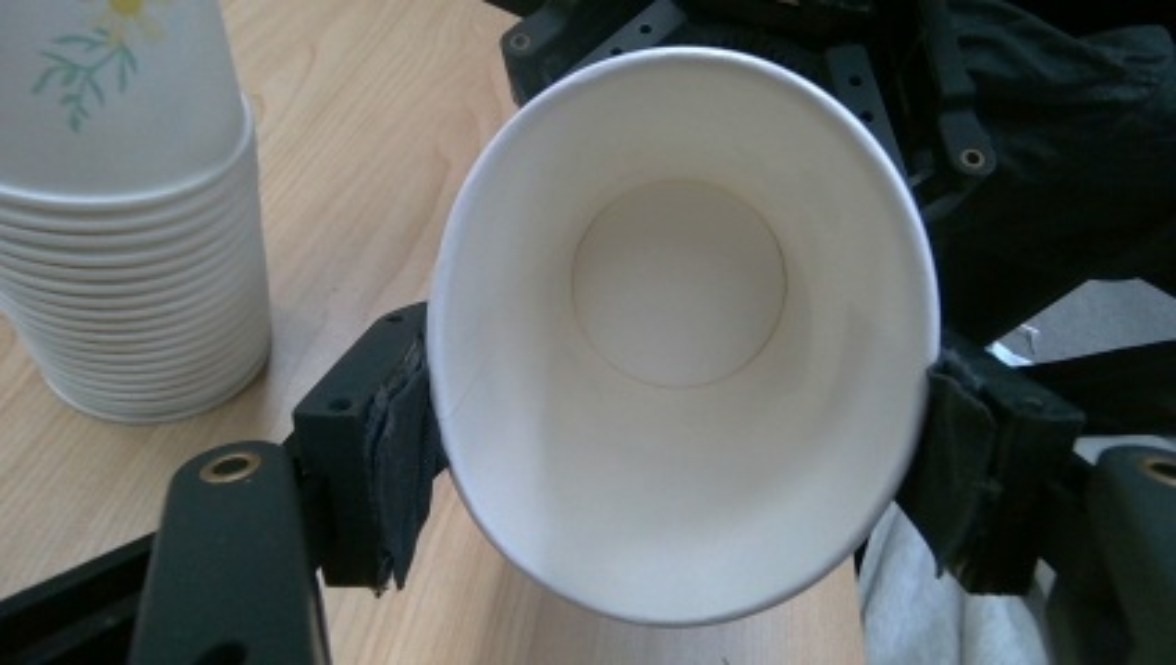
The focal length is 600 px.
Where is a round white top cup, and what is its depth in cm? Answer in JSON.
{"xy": [683, 308], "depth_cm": 14.6}
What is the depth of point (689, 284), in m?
0.144
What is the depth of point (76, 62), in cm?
12.0
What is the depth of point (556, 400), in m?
0.120
